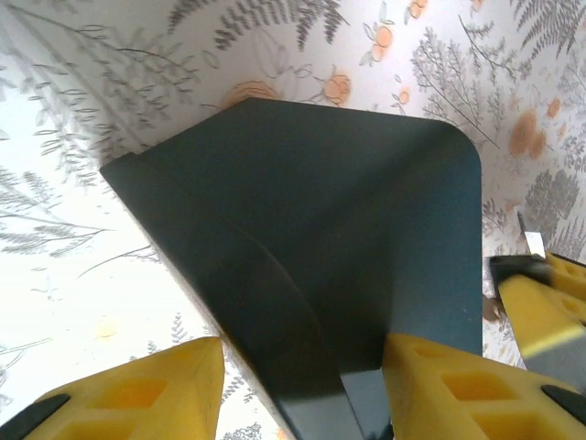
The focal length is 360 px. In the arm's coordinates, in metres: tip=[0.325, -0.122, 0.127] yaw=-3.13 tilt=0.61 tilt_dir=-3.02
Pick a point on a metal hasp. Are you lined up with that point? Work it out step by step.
Metal hasp: pixel (320, 226)
Going straight down, the gripper lands at: (303, 351)
Gap right in the picture ≈ 0.003 m
Gap up in the picture ≈ 0.036 m
Picture right, in the arm's axes = (cos(yaw), sin(yaw)) = (cos(-3.13), sin(-3.13)) = (-1.000, -0.012)
Picture up, in the arm's axes = (-sin(yaw), cos(yaw)) = (0.012, -1.000)
Move = gap right × picture right + gap up × picture up = 0.003 × (-1.000, -0.012) + 0.036 × (0.012, -1.000) = (-0.003, -0.036) m
Goal = tip + move = (0.325, -0.122) + (-0.003, -0.036) = (0.322, -0.158) m
Distance to move = √((-0.003)² + (-0.036)²) = 0.036 m
Lined up (within 0.02 m)? 0.036 ≥ 0.02, so no
